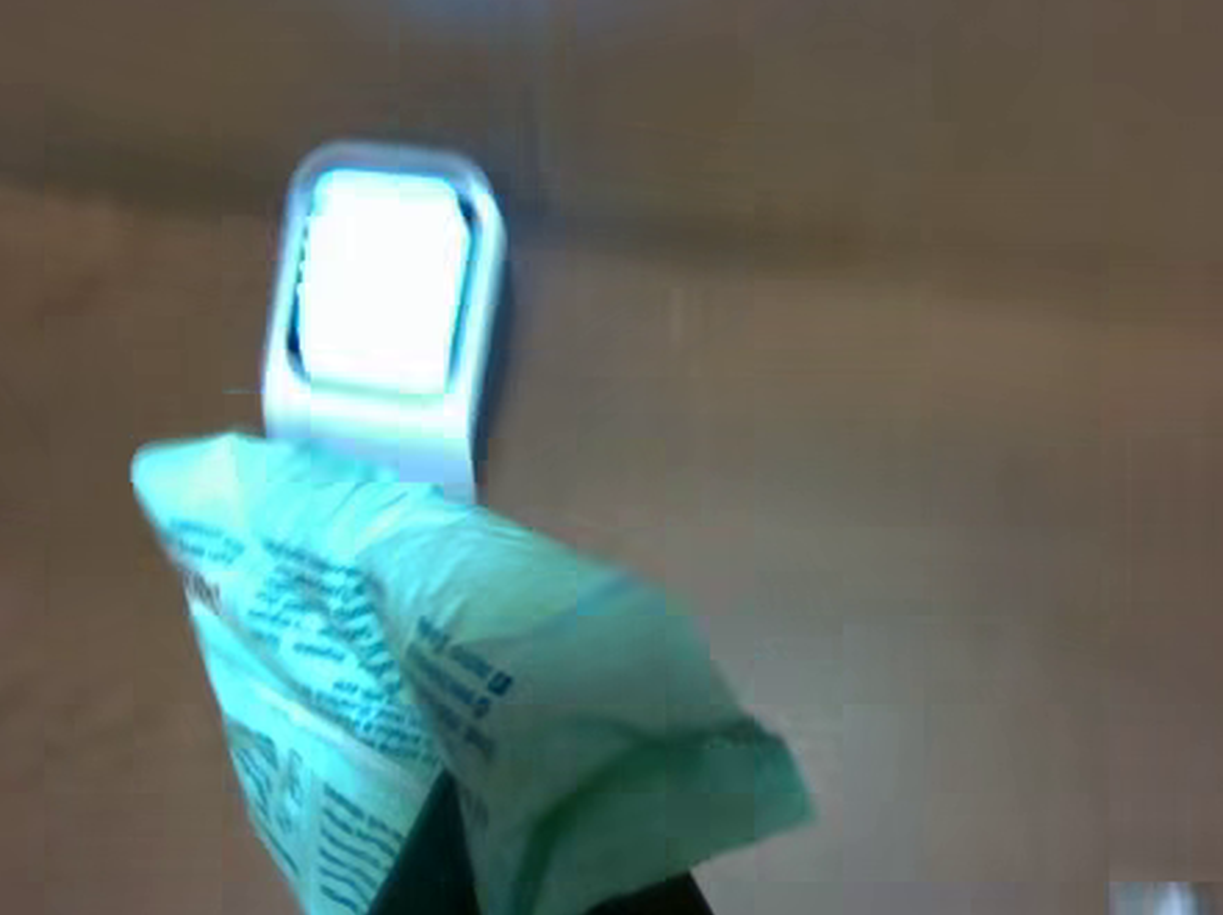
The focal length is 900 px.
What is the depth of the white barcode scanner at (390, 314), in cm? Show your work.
Actual size ~ 9.3 cm
Edges: (273, 297), (495, 330)
Size in pixels = sqrt((495 - 273)**2 + (330 - 297)**2) = 224 px
Distance = focal length * actual size / size in pixels = 900 * 9.3 / 224 = 37.4 cm
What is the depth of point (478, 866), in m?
0.071
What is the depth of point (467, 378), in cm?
35.7
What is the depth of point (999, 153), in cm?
36.2
